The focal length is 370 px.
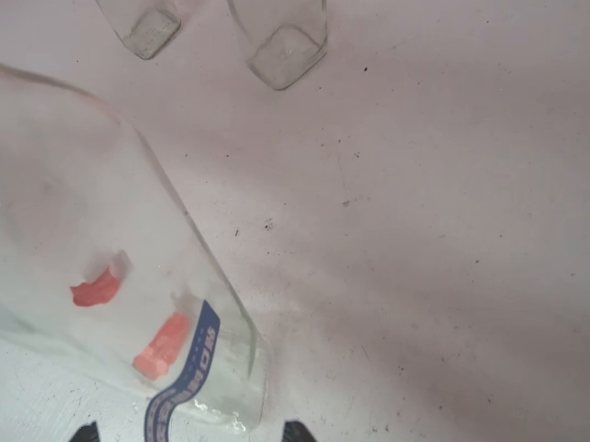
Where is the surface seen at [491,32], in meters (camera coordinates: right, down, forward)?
(0.129, -0.122, 0.310)

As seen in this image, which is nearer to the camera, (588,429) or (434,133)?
(588,429)

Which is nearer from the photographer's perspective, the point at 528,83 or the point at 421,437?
the point at 421,437

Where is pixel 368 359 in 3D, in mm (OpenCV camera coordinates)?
(40, 77, 235)

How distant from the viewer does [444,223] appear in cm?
26.2

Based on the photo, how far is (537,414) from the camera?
223mm

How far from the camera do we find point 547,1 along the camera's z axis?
314mm

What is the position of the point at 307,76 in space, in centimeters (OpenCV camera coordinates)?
(0.6, -10.9, 31.6)

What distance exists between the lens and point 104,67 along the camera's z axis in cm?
35.4

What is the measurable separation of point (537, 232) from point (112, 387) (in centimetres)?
28.1

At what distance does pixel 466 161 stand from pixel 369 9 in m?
0.146

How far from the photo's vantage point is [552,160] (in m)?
0.272

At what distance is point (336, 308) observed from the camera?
9.74 inches

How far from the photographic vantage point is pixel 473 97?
293 millimetres

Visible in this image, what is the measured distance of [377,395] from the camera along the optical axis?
0.749 ft

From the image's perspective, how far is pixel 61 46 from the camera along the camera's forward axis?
37.7cm

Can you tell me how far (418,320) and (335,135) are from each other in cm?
13.1

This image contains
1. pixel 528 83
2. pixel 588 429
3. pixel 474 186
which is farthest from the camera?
pixel 528 83

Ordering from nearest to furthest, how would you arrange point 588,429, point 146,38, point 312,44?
point 588,429
point 312,44
point 146,38

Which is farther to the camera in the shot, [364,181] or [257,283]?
[364,181]

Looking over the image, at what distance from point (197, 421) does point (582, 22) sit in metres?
0.347

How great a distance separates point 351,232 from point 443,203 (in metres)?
0.056

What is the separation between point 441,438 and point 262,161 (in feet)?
0.638
